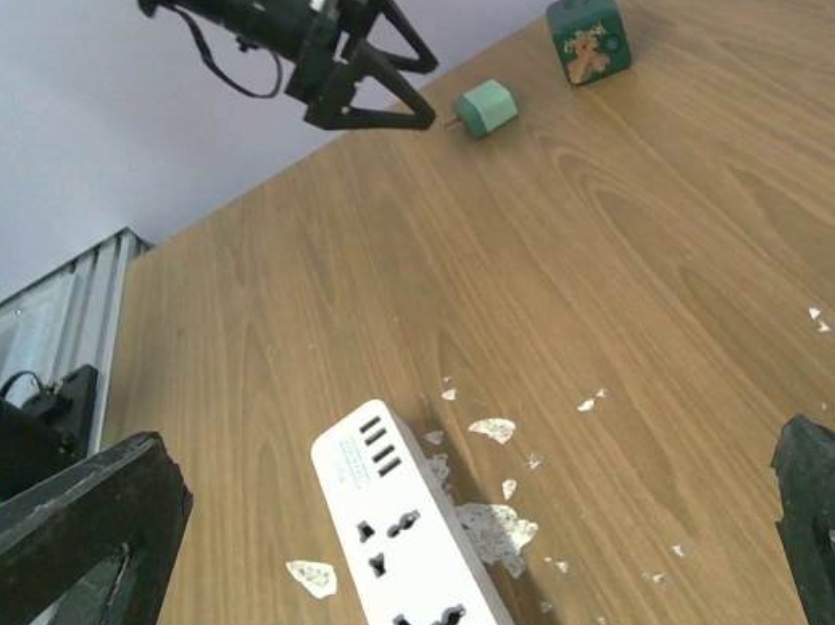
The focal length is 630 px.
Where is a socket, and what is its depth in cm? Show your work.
Position in the image: (418, 572)
Edges: (349, 566), (454, 510)
Span in pixels = sqrt((454 - 349)^2 + (566 - 510)^2) = 119 px
True span ≈ 5.3 cm
Distance from the camera = focal length * true span / span in pixels = 630 * 5.3 / 119 = 28.1 cm
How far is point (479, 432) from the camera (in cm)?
34.5
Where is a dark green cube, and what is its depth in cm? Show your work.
Position in the image: (587, 28)
Edges: (554, 46), (622, 23)
Span in pixels = sqrt((622 - 554)^2 + (46 - 23)^2) = 72 px
True span ≈ 5.6 cm
Distance from the camera = focal length * true span / span in pixels = 630 * 5.6 / 72 = 49.0 cm
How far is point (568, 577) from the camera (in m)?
0.276
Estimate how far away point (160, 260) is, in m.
0.631
